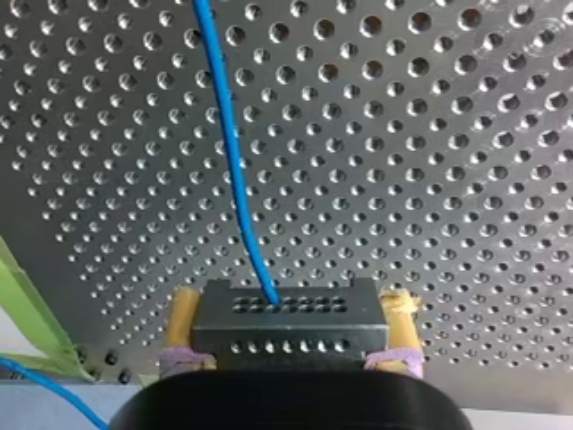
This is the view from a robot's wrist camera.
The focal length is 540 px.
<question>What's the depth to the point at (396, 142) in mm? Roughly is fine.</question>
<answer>269</answer>
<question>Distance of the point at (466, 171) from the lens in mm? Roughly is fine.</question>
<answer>274</answer>
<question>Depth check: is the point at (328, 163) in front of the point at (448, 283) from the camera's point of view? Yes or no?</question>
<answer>Yes.</answer>
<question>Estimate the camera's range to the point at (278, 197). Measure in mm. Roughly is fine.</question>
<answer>306</answer>
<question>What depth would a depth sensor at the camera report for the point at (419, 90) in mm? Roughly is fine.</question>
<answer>248</answer>
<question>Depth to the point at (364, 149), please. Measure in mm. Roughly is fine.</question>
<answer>274</answer>
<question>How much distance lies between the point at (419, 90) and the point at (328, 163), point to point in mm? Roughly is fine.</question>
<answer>61</answer>
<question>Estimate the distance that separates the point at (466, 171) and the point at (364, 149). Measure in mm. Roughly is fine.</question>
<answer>53</answer>
